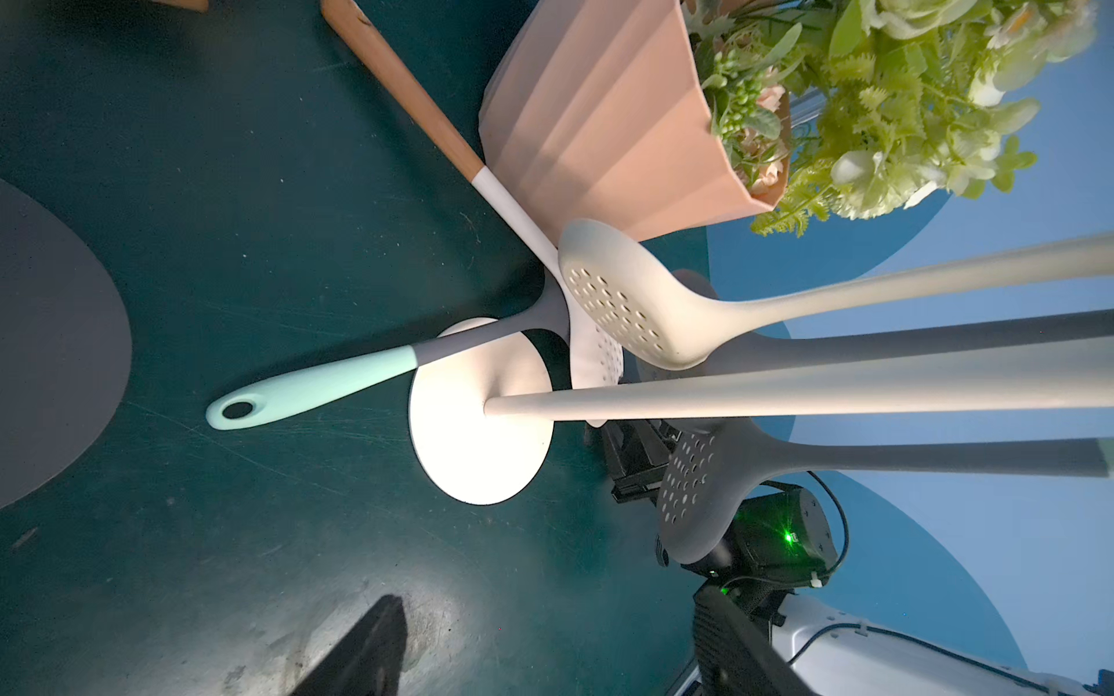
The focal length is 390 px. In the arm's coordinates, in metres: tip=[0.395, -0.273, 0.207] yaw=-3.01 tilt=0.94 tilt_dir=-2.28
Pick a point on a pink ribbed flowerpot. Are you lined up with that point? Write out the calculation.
Pink ribbed flowerpot: at (601, 146)
Spot straight below the gripper: (318, 497)
Error right in the image ≈ 0.107 m
Error up in the image ≈ 0.194 m
Image right, in the arm's axes = (cos(yaw), sin(yaw)) = (cos(-3.01), sin(-3.01)) = (-0.991, -0.131)
Image up, in the arm's axes = (-sin(yaw), cos(yaw)) = (0.131, -0.991)
Move = error right * image right + error up * image up = 0.107 * (-0.991, -0.131) + 0.194 * (0.131, -0.991) = (-0.081, -0.206) m
Target = tip + move = (0.395, -0.273) + (-0.081, -0.206) = (0.314, -0.479) m
Length of the move = sqrt((-0.081)^2 + (-0.206)^2) = 0.221 m
Lined up (within 0.02 m)? 0.221 >= 0.02, so no
